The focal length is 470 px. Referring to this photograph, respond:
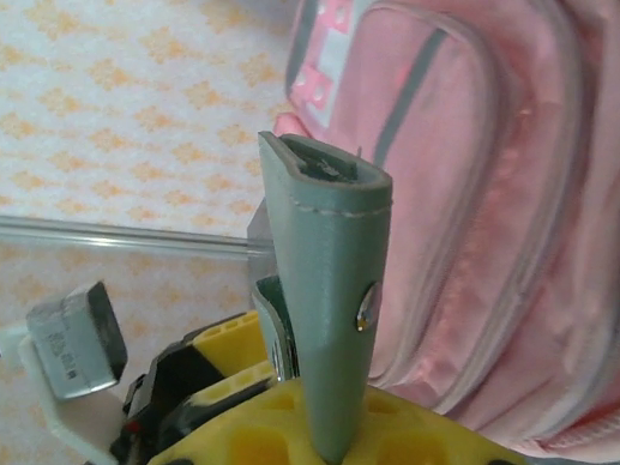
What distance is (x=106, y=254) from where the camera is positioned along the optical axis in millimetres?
983

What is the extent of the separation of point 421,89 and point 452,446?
18.8 centimetres

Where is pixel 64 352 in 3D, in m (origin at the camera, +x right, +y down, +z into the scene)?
(-0.097, 0.048, 0.191)

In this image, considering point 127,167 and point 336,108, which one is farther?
point 127,167

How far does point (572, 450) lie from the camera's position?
0.633 feet

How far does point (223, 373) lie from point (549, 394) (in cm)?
17.0

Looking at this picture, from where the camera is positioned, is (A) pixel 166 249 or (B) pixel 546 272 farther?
(A) pixel 166 249

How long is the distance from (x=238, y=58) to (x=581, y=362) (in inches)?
22.59

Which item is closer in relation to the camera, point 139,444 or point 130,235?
point 139,444

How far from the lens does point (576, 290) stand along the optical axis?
0.598ft

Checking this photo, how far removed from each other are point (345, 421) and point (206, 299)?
38.74 inches

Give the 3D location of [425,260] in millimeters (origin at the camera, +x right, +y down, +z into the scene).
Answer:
(56, 14, 226)

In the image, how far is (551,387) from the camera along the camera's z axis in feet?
0.64

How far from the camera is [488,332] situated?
0.23 m

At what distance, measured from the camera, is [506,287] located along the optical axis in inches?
8.38

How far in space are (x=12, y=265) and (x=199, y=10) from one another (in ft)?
2.11

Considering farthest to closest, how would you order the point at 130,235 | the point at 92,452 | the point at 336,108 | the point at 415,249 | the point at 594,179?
the point at 130,235 → the point at 336,108 → the point at 415,249 → the point at 92,452 → the point at 594,179

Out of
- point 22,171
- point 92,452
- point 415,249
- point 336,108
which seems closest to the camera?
point 92,452

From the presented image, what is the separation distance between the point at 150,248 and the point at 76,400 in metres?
0.85

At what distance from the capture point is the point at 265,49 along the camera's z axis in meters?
0.62

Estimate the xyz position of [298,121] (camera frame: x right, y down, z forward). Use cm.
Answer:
(-1.1, -10.2, 43.4)

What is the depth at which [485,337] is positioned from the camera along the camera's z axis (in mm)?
227

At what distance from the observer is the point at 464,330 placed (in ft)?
0.78
